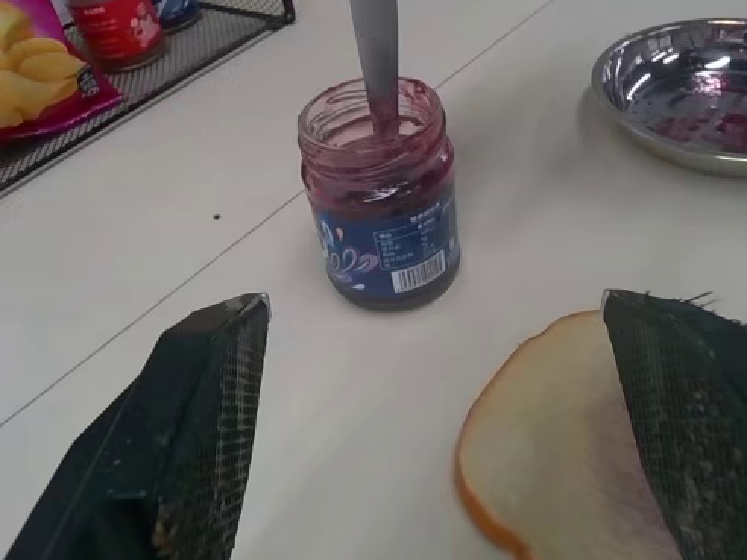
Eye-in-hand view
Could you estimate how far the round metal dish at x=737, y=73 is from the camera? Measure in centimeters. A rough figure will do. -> 32 cm
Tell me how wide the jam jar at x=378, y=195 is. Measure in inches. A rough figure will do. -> 2 in
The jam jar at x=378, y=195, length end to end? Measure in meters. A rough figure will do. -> 0.07 m
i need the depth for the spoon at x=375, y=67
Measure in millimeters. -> 207 mm
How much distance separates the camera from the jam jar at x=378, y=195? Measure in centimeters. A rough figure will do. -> 20 cm
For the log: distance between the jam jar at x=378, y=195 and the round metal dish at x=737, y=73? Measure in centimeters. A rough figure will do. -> 24 cm
